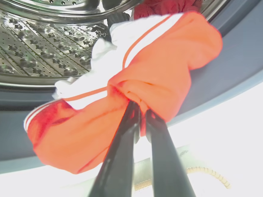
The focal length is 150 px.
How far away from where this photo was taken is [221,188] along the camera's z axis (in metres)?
0.31

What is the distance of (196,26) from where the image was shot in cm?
11.4

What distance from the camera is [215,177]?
0.30 meters

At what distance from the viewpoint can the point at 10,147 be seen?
17.7 centimetres
